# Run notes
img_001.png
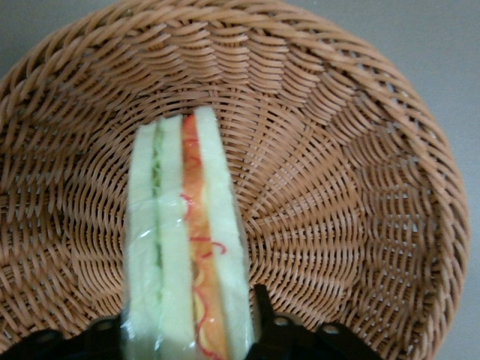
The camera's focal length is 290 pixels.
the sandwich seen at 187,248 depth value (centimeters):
13
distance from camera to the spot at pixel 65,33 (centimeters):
14
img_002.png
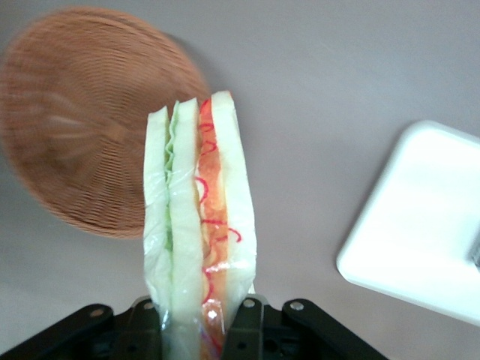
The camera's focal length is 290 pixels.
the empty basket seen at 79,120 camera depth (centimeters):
41
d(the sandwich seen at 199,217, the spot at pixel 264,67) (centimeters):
31
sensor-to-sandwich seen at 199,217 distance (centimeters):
12
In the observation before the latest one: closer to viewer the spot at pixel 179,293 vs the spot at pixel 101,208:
spot at pixel 179,293
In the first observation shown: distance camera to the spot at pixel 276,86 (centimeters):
17
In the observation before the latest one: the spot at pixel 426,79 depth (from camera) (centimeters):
19
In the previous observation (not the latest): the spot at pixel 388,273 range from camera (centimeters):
19
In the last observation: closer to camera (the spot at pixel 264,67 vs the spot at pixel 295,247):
spot at pixel 264,67
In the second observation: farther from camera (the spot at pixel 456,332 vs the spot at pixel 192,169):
spot at pixel 456,332
